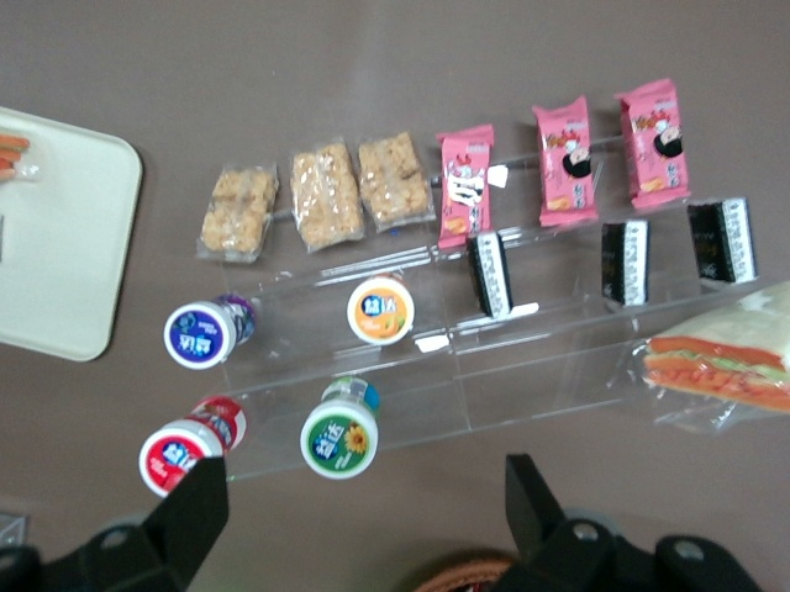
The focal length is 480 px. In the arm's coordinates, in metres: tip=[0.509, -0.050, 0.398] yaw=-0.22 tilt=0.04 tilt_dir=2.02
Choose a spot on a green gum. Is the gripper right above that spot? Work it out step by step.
Green gum: at (337, 443)
Spot straight below the gripper: (397, 334)
Gap right in the picture ≈ -0.041 m
Gap up in the picture ≈ -0.067 m
Picture right, in the arm's axes = (cos(yaw), sin(yaw)) = (cos(-0.22), sin(-0.22)) = (0.976, -0.218)
Picture up, in the arm's axes = (-sin(yaw), cos(yaw)) = (0.218, 0.976)
Move = gap right · picture right + gap up · picture up = -0.041 · (0.976, -0.218) + (-0.067) · (0.218, 0.976) = (-0.055, -0.056) m
New position = tip + move = (0.509, -0.050) + (-0.055, -0.056) = (0.454, -0.106) m
Length of the move = √((-0.055)² + (-0.056)²) = 0.078 m
Lined up (within 0.02 m)? 0.078 ≥ 0.02, so no
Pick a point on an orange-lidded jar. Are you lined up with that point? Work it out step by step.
Orange-lidded jar: at (382, 308)
Spot straight below the gripper: (397, 334)
Gap right in the picture ≈ -0.012 m
Gap up in the picture ≈ 0.022 m
Picture right, in the arm's axes = (cos(yaw), sin(yaw)) = (cos(-0.22), sin(-0.22)) = (0.976, -0.218)
Picture up, in the arm's axes = (-sin(yaw), cos(yaw)) = (0.218, 0.976)
Move = gap right · picture right + gap up · picture up = -0.012 · (0.976, -0.218) + 0.022 · (0.218, 0.976) = (-0.007, 0.024) m
New position = tip + move = (0.509, -0.050) + (-0.007, 0.024) = (0.502, -0.026) m
Length of the move = √((-0.007)² + 0.024²) = 0.025 m
Lined up (within 0.02 m)? 0.025 ≥ 0.02, so no
